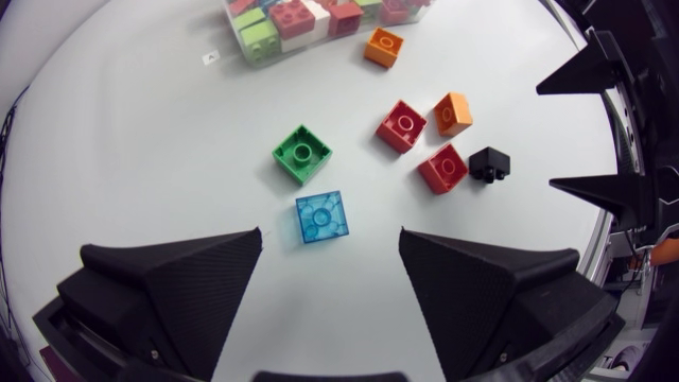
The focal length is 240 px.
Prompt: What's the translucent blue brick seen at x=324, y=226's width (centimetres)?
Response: About 3.2 cm.

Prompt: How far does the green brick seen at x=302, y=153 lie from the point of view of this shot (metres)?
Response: 0.183 m.

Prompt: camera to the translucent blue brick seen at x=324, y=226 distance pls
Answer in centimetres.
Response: Estimated at 16.3 cm.

